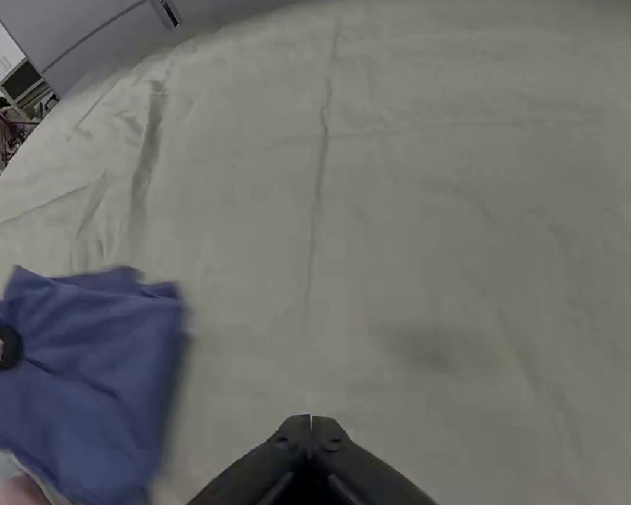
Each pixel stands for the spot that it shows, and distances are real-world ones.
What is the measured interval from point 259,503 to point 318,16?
0.65 meters

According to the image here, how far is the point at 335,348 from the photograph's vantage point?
18.8 centimetres

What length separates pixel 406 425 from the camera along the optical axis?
0.505ft

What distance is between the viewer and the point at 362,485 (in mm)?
64

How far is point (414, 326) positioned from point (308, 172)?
0.505ft

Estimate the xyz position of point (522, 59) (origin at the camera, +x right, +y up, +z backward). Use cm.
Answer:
(23.2, 22.2, -29.6)

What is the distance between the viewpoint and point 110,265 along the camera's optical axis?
290mm

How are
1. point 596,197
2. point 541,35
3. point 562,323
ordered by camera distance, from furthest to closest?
1. point 541,35
2. point 596,197
3. point 562,323

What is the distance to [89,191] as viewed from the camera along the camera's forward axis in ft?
1.28

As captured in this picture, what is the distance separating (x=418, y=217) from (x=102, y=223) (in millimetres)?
332

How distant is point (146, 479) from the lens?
0.541ft

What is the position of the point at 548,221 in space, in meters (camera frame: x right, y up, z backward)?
(0.156, 0.024, -0.191)

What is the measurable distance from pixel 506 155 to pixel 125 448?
347mm

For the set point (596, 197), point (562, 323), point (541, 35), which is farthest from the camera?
point (541, 35)

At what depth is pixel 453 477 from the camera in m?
0.13

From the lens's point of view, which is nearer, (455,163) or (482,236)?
(482,236)

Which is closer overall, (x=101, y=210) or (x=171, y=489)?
(x=171, y=489)

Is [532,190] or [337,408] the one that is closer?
[337,408]

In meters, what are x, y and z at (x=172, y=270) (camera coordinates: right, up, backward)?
(-0.117, -0.013, -0.260)

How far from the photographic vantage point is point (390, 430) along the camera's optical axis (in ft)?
0.51

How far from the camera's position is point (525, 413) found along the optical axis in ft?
0.45

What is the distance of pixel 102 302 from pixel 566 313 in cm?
33.9

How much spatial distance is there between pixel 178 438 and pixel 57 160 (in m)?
0.62
